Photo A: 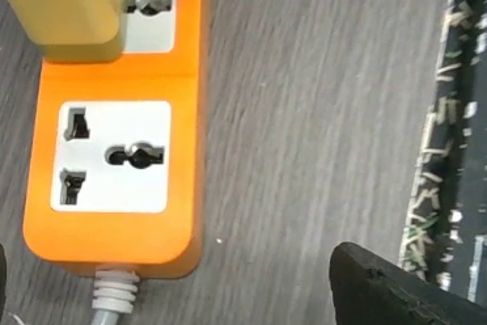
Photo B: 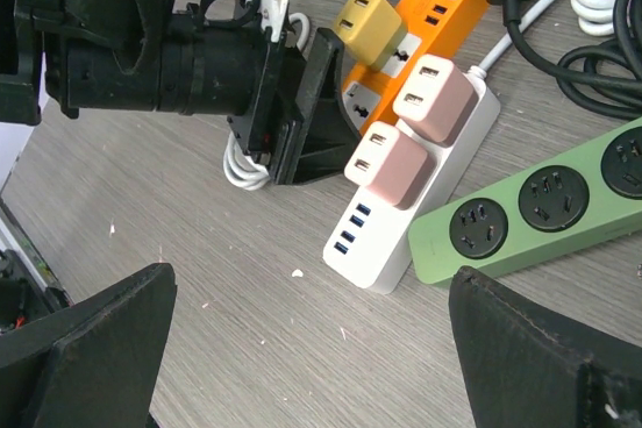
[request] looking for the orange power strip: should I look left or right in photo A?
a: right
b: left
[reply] b
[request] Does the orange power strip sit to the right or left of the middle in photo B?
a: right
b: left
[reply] a
